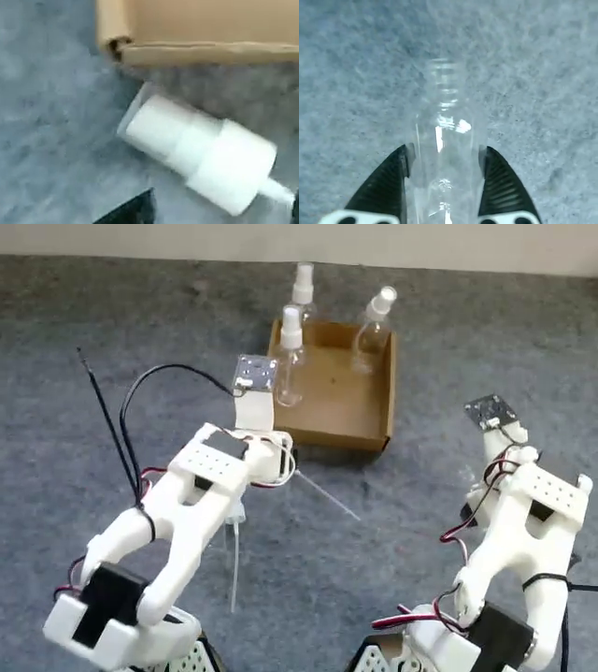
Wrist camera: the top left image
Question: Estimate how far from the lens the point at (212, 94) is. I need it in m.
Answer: The camera is 0.149 m from the point at (212, 94).

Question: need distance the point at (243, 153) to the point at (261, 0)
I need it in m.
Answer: 0.048 m

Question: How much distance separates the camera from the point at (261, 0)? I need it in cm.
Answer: It's 14.9 cm away.

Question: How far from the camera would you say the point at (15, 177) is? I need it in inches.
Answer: Roughly 5.8 in from the viewpoint.

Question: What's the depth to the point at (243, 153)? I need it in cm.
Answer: 13.3 cm from the camera.

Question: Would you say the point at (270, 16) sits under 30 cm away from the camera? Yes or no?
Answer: yes

